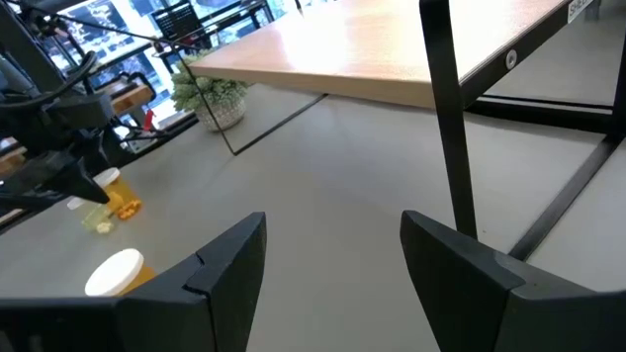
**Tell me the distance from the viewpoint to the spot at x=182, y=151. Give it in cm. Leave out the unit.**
61.6

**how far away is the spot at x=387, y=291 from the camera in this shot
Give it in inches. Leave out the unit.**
9.0

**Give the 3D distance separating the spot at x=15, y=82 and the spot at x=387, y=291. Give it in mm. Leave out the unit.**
448

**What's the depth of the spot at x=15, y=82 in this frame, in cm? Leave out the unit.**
35.7

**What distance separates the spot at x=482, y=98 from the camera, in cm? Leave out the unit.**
37.3

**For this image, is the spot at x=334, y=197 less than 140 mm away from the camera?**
no

